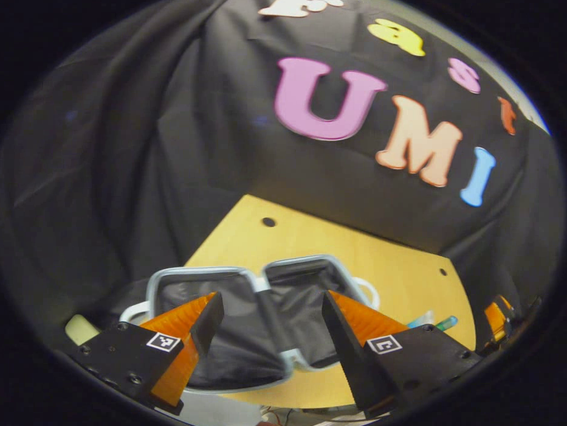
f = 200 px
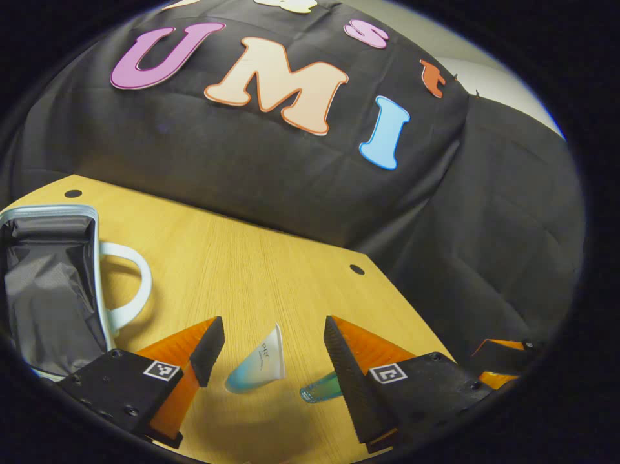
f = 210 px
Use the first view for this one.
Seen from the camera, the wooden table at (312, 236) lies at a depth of 0.695 meters.
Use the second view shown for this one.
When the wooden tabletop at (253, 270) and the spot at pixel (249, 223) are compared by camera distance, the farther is the spot at pixel (249, 223).
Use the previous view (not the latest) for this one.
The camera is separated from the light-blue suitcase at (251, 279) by 0.390 meters.
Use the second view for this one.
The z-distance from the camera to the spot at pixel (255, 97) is 0.404 meters.
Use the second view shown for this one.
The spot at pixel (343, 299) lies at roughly 0.456 meters from the camera.
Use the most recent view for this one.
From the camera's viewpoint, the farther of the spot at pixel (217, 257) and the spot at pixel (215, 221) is the spot at pixel (215, 221).
